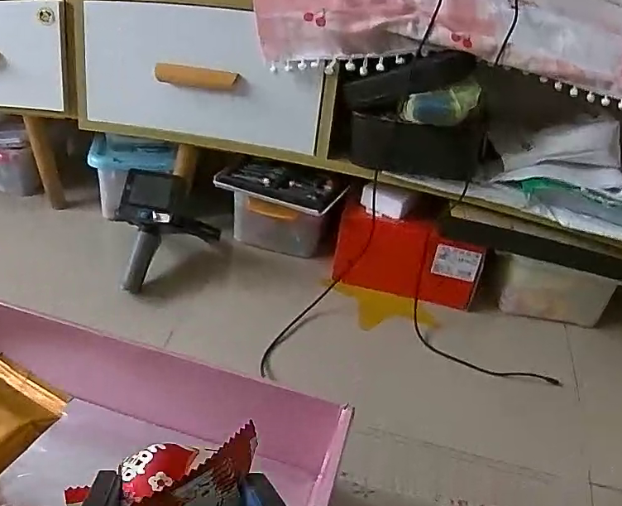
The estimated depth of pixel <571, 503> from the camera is 68 centimetres.
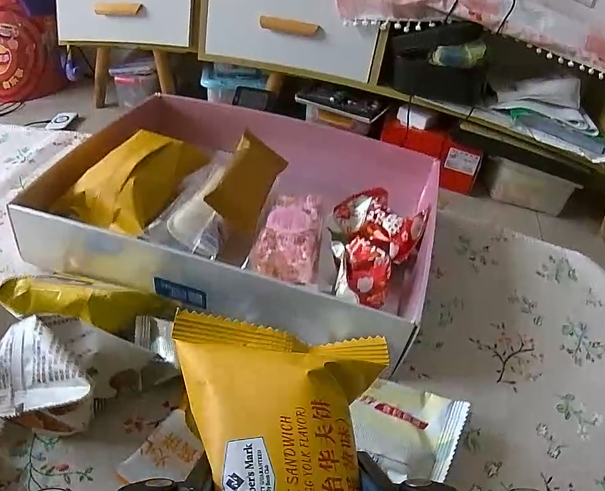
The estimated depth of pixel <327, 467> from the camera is 11 centimetres.
